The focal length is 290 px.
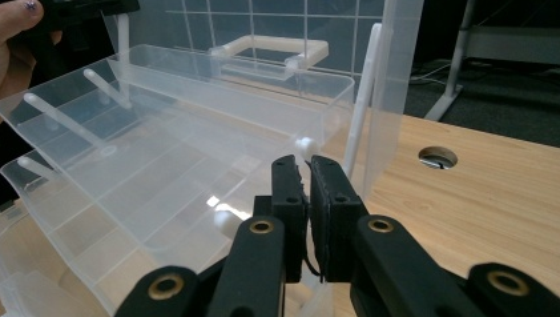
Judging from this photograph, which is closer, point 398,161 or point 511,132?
point 398,161

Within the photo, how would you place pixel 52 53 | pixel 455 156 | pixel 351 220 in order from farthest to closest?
pixel 455 156 → pixel 52 53 → pixel 351 220

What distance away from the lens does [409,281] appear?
0.172 ft

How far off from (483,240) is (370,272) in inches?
12.51

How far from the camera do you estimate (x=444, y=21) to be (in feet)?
5.78

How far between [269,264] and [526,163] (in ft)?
1.48

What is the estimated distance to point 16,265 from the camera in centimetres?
37.9

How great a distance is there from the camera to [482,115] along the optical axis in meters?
1.48

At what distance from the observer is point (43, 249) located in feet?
1.29

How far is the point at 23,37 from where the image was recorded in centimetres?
29.9

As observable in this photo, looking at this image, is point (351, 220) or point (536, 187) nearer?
point (351, 220)

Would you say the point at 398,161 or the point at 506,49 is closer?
the point at 398,161

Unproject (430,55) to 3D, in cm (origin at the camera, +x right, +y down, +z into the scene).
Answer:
(100.3, -68.9, 192.4)

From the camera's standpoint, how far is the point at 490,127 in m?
1.40

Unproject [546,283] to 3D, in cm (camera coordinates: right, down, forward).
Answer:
(24.3, 11.4, 26.5)

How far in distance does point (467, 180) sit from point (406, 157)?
0.08 metres

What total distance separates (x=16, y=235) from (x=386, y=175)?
541mm

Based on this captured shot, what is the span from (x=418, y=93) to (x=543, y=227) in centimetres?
158.9

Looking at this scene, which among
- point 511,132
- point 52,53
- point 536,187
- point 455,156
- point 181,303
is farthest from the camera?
point 511,132

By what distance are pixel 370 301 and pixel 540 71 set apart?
2238 mm

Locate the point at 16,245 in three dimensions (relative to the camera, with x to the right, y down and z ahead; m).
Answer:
(-0.374, 0.124, 0.406)

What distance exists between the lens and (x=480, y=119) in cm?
145.9

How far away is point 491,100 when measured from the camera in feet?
5.13
